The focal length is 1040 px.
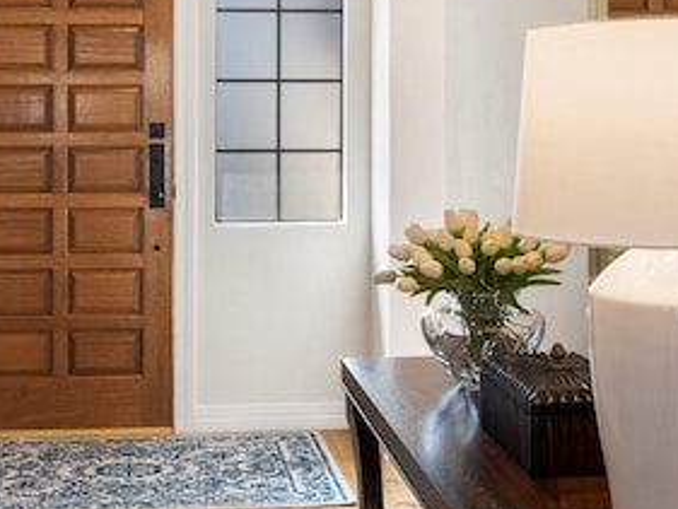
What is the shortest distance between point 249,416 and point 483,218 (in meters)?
1.74

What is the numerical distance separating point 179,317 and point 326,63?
116 cm

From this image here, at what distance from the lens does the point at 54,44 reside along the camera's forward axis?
3889 mm

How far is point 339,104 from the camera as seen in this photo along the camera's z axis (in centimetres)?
414

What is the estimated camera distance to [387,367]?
2.09 meters

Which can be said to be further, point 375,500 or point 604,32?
point 375,500

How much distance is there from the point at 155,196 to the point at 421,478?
274cm

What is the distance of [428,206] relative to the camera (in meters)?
3.76

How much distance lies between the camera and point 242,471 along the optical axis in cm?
367

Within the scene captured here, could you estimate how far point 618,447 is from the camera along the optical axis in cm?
120

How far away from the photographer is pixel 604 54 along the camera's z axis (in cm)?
111

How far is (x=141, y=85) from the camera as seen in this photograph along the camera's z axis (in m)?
3.96

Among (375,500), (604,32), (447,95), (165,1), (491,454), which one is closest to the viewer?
(604,32)

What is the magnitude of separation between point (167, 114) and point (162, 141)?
11cm

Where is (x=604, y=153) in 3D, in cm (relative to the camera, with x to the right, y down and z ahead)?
(28, -11, 111)

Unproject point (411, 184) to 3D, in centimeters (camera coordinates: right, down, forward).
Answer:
(26, -26, 380)

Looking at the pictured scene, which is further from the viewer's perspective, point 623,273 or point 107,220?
point 107,220

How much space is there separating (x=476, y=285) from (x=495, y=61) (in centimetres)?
102

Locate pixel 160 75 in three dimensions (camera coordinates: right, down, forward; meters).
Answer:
(-0.70, -0.69, 3.96)

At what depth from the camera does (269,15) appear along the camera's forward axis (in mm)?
4068

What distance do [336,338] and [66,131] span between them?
1.35 m

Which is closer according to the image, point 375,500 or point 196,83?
point 375,500

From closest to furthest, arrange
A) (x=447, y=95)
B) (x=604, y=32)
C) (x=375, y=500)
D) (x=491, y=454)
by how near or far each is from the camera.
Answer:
(x=604, y=32) < (x=491, y=454) < (x=375, y=500) < (x=447, y=95)
